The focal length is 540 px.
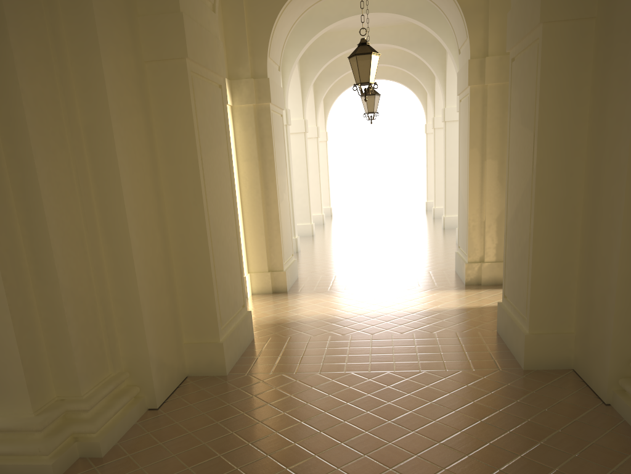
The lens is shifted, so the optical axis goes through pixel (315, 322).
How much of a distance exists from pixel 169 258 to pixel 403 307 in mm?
4349

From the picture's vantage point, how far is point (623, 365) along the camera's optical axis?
16.6 ft

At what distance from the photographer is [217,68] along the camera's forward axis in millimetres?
6697

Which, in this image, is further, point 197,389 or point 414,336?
point 414,336

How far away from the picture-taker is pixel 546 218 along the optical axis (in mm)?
5729

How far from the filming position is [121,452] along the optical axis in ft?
16.2

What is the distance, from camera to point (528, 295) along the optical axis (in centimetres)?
605

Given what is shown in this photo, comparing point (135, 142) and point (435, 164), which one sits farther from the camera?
point (435, 164)

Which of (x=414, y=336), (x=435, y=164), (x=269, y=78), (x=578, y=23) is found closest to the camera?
(x=578, y=23)

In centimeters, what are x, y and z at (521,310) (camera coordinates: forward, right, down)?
(641, 244, -16)

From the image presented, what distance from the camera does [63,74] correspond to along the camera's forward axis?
15.6 feet

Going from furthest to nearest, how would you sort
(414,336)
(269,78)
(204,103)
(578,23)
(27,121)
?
(269,78)
(414,336)
(204,103)
(578,23)
(27,121)

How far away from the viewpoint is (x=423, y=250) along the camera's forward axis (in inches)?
585

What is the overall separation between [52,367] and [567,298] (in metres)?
5.32

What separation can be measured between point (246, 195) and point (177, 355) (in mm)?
4929

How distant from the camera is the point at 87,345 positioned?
509cm

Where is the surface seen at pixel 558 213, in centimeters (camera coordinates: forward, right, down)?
(570, 257, -115)

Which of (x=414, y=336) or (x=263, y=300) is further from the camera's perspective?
(x=263, y=300)

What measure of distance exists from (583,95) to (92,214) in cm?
496

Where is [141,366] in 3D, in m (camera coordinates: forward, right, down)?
(5.67, -1.83, 0.46)

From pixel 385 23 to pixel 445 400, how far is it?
15526 mm

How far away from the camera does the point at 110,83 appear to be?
4.99m

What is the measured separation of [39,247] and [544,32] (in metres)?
5.11
